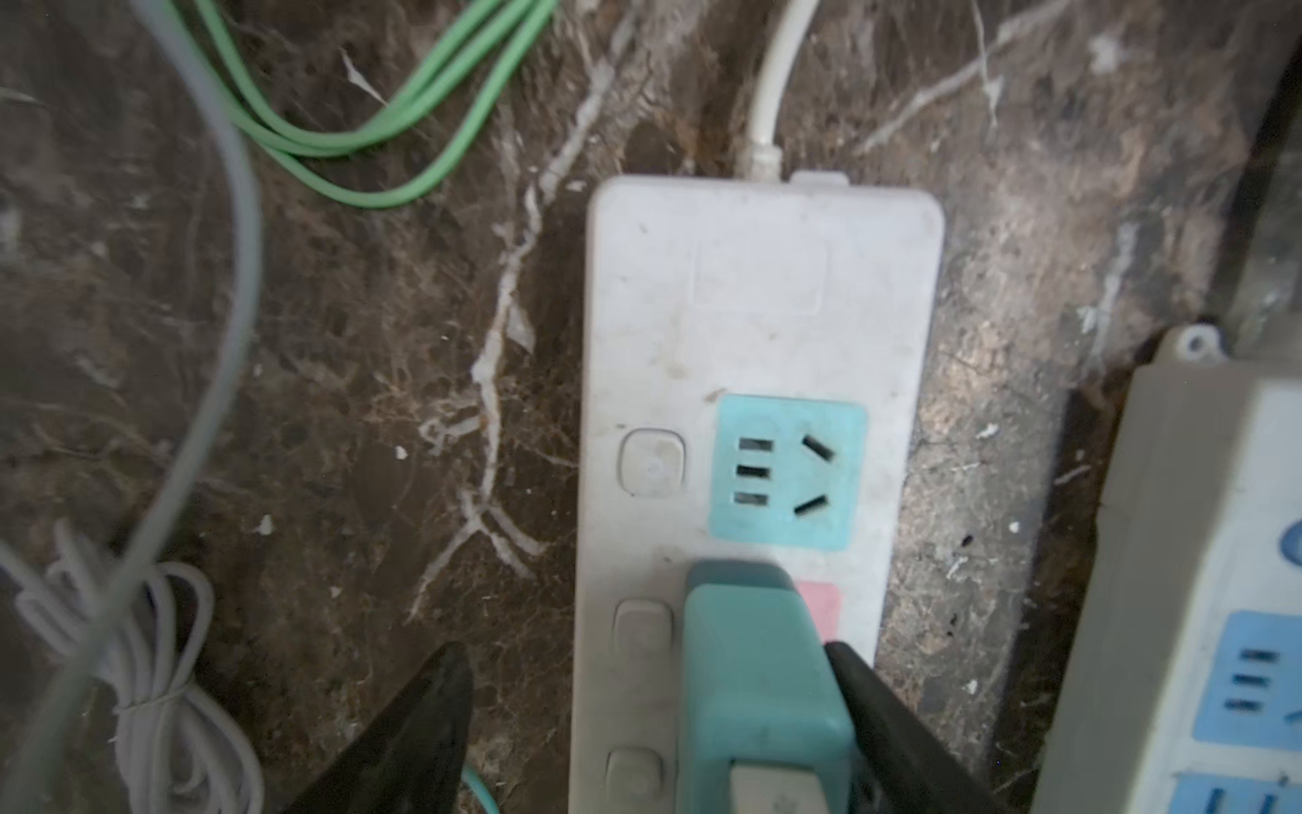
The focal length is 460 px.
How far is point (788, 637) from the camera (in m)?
0.09
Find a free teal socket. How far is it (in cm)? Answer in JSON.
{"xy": [785, 475], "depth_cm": 10.8}
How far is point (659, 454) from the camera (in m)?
0.11
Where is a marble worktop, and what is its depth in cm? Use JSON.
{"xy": [353, 353], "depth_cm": 14.3}
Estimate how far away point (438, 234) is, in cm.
13.5
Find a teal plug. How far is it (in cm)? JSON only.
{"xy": [761, 677], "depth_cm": 7.8}
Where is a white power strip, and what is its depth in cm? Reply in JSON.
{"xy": [753, 296], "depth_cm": 10.1}
